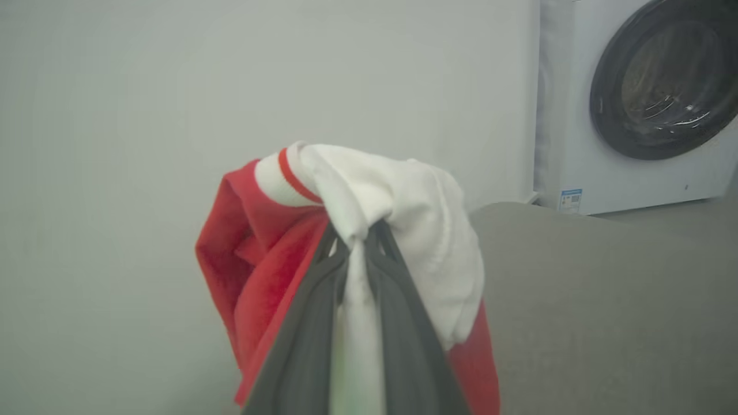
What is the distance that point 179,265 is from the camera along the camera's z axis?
0.396m

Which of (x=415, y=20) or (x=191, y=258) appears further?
(x=415, y=20)

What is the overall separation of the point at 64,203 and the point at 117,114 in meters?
0.122

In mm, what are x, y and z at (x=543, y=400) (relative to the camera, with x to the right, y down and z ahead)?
(177, 202, 269)

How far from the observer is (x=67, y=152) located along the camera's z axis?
0.308 meters

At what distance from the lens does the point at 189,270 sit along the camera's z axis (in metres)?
0.405

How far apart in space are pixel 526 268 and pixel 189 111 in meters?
0.553

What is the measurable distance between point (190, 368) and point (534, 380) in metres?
0.483

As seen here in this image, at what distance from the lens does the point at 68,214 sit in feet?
1.047

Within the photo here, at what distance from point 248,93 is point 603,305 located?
0.564m

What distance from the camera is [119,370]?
0.377 m

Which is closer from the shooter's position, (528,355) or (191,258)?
(528,355)

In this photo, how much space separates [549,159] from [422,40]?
2.037ft

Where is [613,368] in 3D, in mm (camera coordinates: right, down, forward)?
(263, 181, 282)

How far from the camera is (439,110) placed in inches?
23.55

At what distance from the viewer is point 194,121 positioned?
37.2 centimetres

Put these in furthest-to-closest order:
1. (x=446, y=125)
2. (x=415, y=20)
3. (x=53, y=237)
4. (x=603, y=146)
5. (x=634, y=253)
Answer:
(x=603, y=146), (x=446, y=125), (x=415, y=20), (x=634, y=253), (x=53, y=237)

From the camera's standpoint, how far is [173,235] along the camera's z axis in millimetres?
385

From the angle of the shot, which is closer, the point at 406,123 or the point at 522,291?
the point at 522,291

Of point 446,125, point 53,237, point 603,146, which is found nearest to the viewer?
point 53,237

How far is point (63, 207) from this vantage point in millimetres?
315

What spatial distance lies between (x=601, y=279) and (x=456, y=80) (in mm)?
456

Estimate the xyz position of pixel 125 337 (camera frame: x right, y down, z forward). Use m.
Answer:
(-0.336, 0.193, 0.375)
